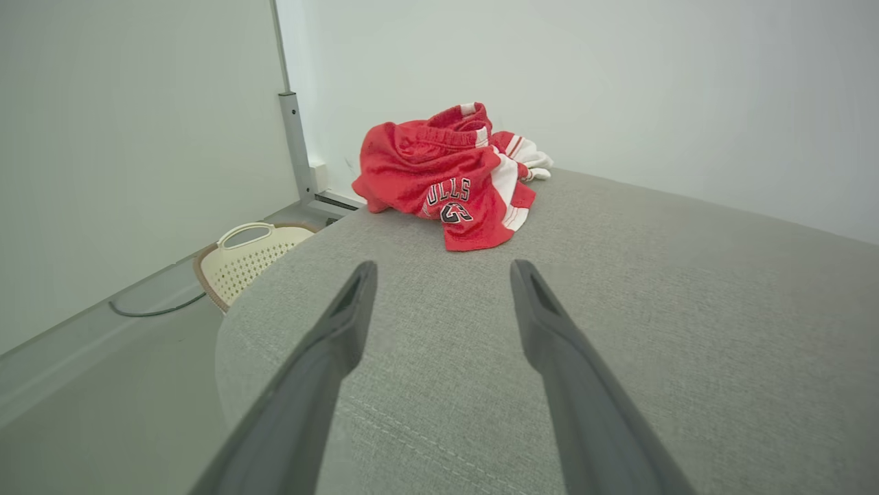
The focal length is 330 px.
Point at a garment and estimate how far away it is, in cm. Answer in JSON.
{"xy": [443, 169], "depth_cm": 35.9}
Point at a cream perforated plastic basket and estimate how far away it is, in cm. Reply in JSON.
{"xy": [230, 265], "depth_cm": 75.5}
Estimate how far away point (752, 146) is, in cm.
54.9
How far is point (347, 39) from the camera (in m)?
0.831
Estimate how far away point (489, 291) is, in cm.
28.5
